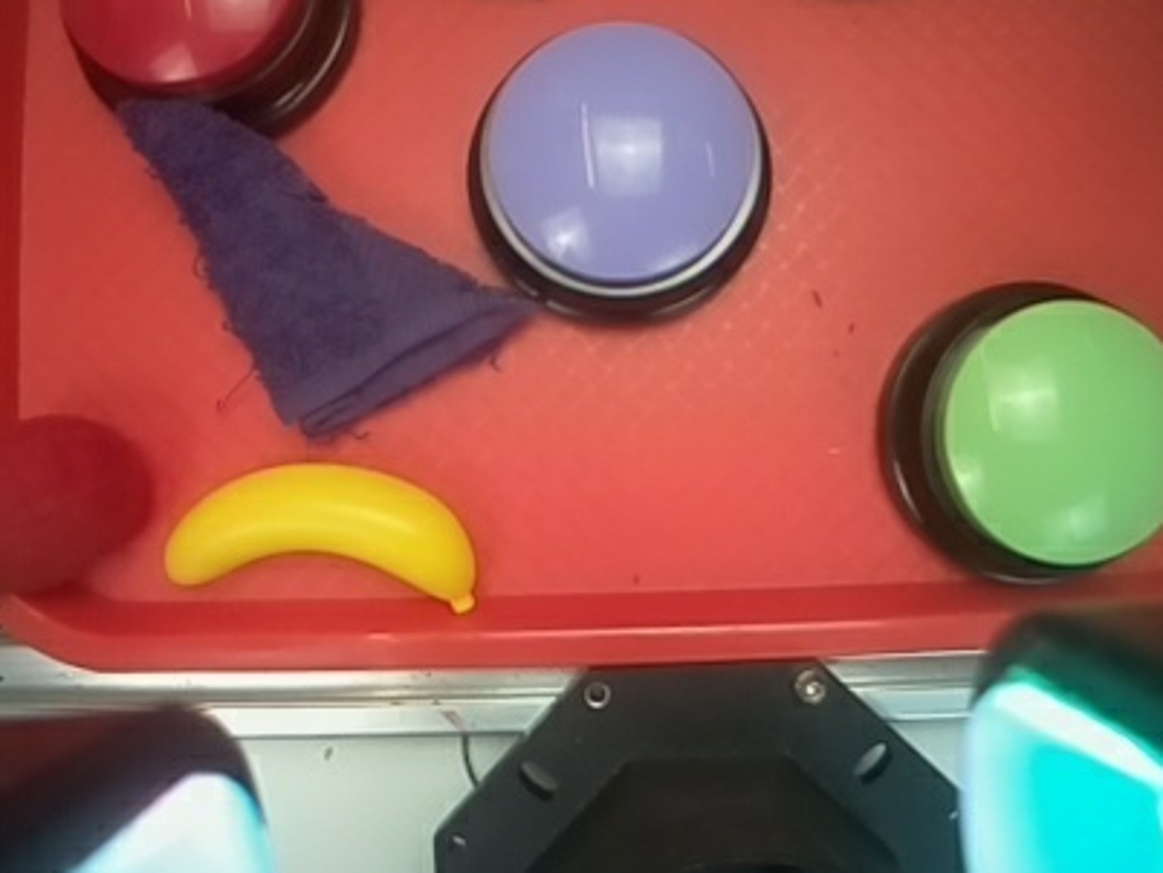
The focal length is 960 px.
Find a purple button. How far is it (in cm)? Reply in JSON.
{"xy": [617, 151], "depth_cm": 25.0}
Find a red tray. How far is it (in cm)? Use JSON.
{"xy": [1115, 93], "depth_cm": 29.4}
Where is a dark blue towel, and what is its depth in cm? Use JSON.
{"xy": [299, 278], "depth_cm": 26.7}
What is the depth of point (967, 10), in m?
0.293
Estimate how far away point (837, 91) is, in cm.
29.0
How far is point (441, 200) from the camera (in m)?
0.283
